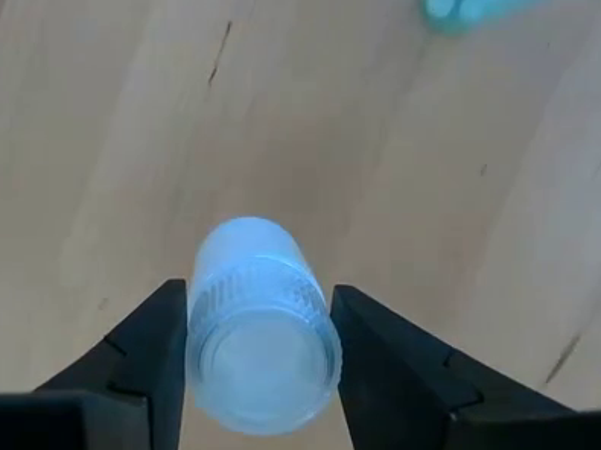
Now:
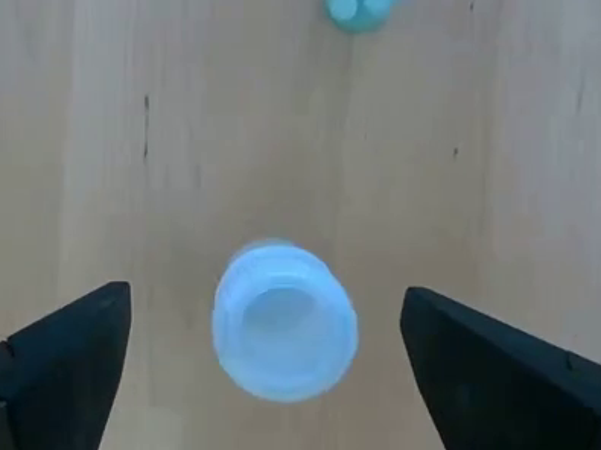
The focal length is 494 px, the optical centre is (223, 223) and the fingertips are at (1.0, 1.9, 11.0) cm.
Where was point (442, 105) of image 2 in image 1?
[488, 125]
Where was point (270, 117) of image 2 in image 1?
[335, 84]
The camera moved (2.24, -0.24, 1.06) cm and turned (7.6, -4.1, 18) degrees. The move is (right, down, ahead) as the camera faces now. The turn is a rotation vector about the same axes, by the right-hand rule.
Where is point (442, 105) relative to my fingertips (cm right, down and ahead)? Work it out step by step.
Match in image 1: (488, 125)
Lens distortion: small
Without the rotation = (488, 125) rotated by (-7.6, 4.1, -18) degrees = (492, 105)
Parallax in x = 492 - 442 = 50 px
Pixels from centre = 492 - 223 = 269 px
Depth = (focal length * move right - pixels from centre * move ahead) / parallax = (494 * 2.24 - 269 * 1.06) / 50 = (1106.56 - 285.14) / 50 = 821.42 / 50 = 16.4 cm
Right of the camera = (x - centre x) * depth / focal length = (442 - 223) * 16.4 / 494 = 7.3 cm
Down from the camera = (y - centre y) * depth / focal length = (105 - 223) * 16.4 / 494 = -3.9 cm
Offset = (right, down, depth) - fingertips = (7.3, -3.9, 16.4) - (1.0, 1.9, 11.0) = (6.3, -5.8, 5.4) cm
Would closing now pinch that exact spot? no
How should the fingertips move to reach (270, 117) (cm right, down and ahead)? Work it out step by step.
Match in image 1: (335, 84)
Lens distortion: small
Without the rotation = (335, 84) rotated by (-7.6, 4.1, -18) degrees = (330, 118)
Parallax in x = 330 - 270 = 60 px
Pixels from centre = 330 - 223 = 107 px
Depth = (focal length * move right - pixels from centre * move ahead) / parallax = (494 * 2.24 - 107 * 1.06) / 60 = (1106.56 - 113.42) / 60 = 993.14 / 60 = 16.6 cm
Right of the camera = (x - centre x) * depth / focal length = (270 - 223) * 16.6 / 494 = 1.6 cm
Down from the camera = (y - centre y) * depth / focal length = (117 - 223) * 16.6 / 494 = -3.6 cm
Offset = (right, down, depth) - fingertips = (1.6, -3.6, 16.6) - (1.0, 1.9, 11.0) = (0.6, -5.5, 5.6) cm
Would closing now pinch that exact spot? no
